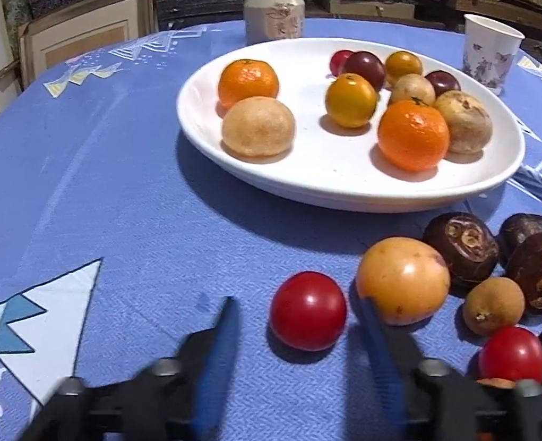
**Question:** What's the camera depth reading for the tablecloth located at x=102, y=205?
**Answer:** Looks like 197 millimeters.

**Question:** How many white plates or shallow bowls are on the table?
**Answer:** One

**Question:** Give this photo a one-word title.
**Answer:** Produce

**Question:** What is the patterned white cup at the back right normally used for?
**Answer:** Holding drinks

